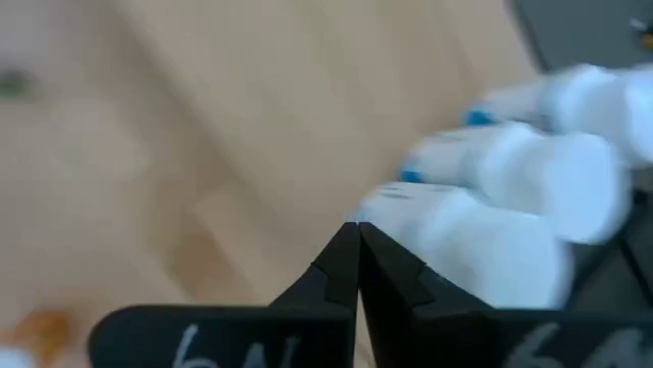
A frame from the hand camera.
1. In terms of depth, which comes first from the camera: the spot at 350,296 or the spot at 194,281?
The spot at 350,296
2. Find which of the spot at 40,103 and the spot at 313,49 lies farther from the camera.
The spot at 40,103
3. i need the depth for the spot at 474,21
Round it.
20 centimetres
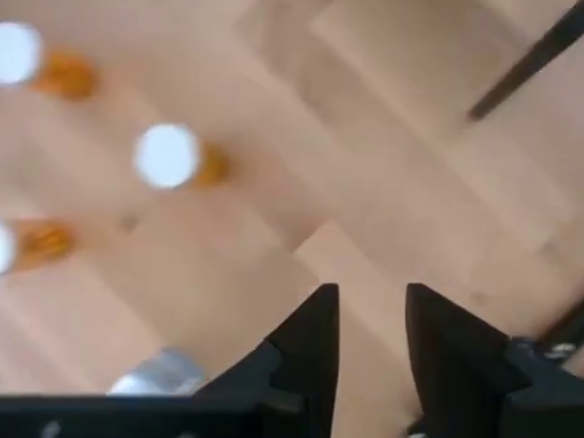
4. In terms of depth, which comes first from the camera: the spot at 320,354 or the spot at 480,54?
The spot at 320,354
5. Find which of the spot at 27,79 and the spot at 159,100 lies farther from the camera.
The spot at 159,100
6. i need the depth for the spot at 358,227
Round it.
36 centimetres
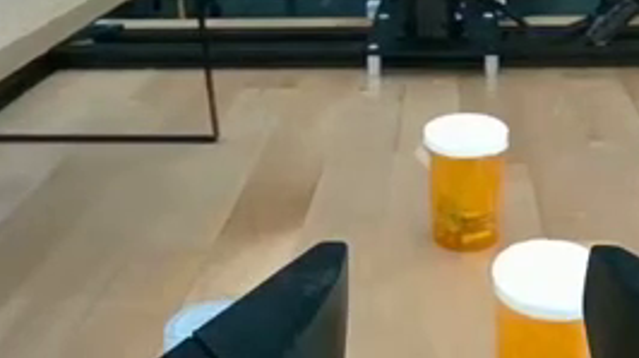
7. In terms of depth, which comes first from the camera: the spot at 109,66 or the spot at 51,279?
The spot at 51,279
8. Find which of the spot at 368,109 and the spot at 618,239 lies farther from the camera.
The spot at 368,109
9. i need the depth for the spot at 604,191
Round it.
49 centimetres
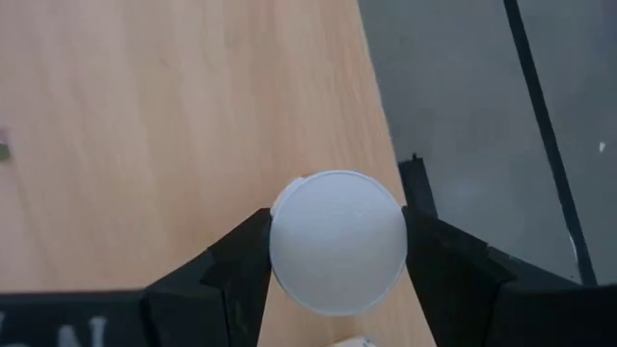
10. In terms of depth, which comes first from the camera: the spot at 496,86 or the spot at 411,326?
The spot at 411,326
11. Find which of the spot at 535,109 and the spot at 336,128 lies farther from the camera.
The spot at 535,109
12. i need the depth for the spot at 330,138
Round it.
18 centimetres
